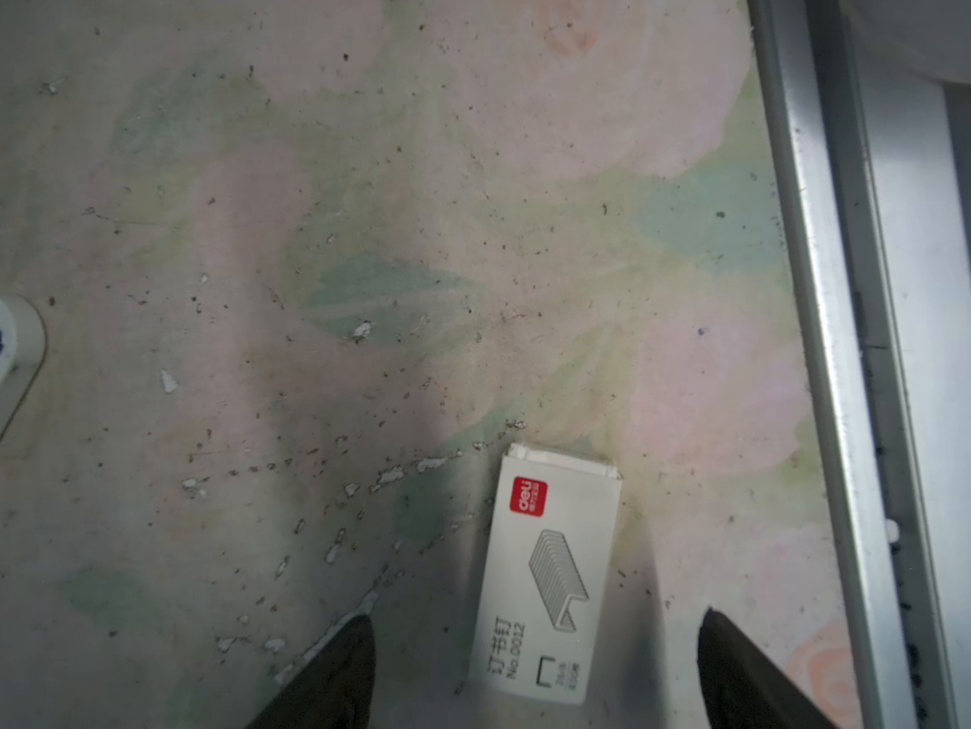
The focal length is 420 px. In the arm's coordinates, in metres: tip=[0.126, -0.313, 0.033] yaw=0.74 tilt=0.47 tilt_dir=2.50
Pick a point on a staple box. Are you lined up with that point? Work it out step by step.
Staple box: at (544, 578)
Where the gripper would land: (534, 603)
Error right in the picture ≈ 0.003 m
Error up in the picture ≈ 0.006 m
Picture right, in the arm's axes = (cos(yaw), sin(yaw)) = (cos(0.74), sin(0.74)) = (0.738, 0.674)
Picture up, in the arm's axes = (-sin(yaw), cos(yaw)) = (-0.674, 0.738)
Move = error right × picture right + error up × picture up = 0.003 × (0.738, 0.674) + 0.006 × (-0.674, 0.738) = (-0.002, 0.006) m
New position = tip + move = (0.126, -0.313) + (-0.002, 0.006) = (0.124, -0.307) m
Distance to move = √((-0.002)² + 0.006²) = 0.006 m
Lined up (within 0.02 m)? 0.006 < 0.02, so yes
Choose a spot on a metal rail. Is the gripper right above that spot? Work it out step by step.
Metal rail: at (856, 372)
Where the gripper would land: (534, 603)
Error right in the picture ≈ 0.087 m
Error up in the picture ≈ 0.055 m
Picture right, in the arm's axes = (cos(yaw), sin(yaw)) = (cos(0.74), sin(0.74)) = (0.738, 0.674)
Picture up, in the arm's axes = (-sin(yaw), cos(yaw)) = (-0.674, 0.738)
Move = error right × picture right + error up × picture up = 0.087 × (0.738, 0.674) + 0.055 × (-0.674, 0.738) = (0.027, 0.099) m
New position = tip + move = (0.126, -0.313) + (0.027, 0.099) = (0.153, -0.214) m
Distance to move = √(0.027² + 0.099²) = 0.103 m
Lined up (within 0.02 m)? 0.103 ≥ 0.02, so no
